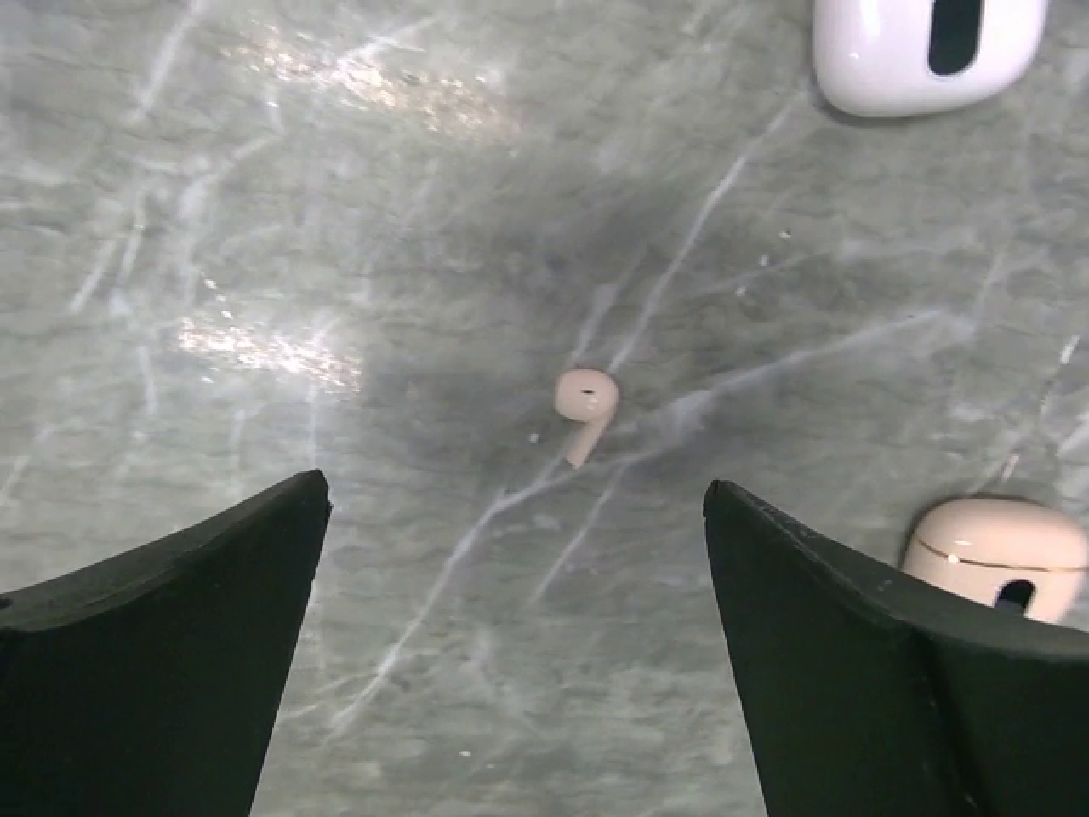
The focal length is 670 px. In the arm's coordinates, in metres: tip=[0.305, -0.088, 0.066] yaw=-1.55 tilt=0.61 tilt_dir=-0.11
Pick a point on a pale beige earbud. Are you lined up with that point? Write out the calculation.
Pale beige earbud: pixel (587, 395)
Where the gripper would land if lowered straight down: (508, 420)
Offset right in the image: about 0.022 m
Offset up in the image: about 0.011 m
Image right, in the arm's axes = (cos(yaw), sin(yaw)) = (cos(-1.55), sin(-1.55)) = (0.021, -1.000)
Image up, in the arm's axes = (-sin(yaw), cos(yaw)) = (1.000, 0.021)
Move = offset right * image right + offset up * image up = 0.022 * (0.021, -1.000) + 0.011 * (1.000, 0.021) = (0.011, -0.022) m
New position = tip + move = (0.305, -0.088) + (0.011, -0.022) = (0.316, -0.110) m
Distance to move = sqrt(0.011^2 + (-0.022)^2) = 0.025 m
Lined up (within 0.02 m)? 0.025 >= 0.02, so no
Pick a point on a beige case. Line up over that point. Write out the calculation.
Beige case: pixel (992, 552)
Where the gripper would land if lowered straight down: (508, 420)
Offset right in the image: about 0.146 m
Offset up in the image: about -0.037 m
Image right, in the arm's axes = (cos(yaw), sin(yaw)) = (cos(-1.55), sin(-1.55)) = (0.021, -1.000)
Image up, in the arm's axes = (-sin(yaw), cos(yaw)) = (1.000, 0.021)
Move = offset right * image right + offset up * image up = 0.146 * (0.021, -1.000) + (-0.037) * (1.000, 0.021) = (-0.034, -0.147) m
New position = tip + move = (0.305, -0.088) + (-0.034, -0.147) = (0.271, -0.235) m
Distance to move = sqrt((-0.034)^2 + (-0.147)^2) = 0.151 m
Lined up before the move (within 0.02 m)? 0.151 >= 0.02, so no
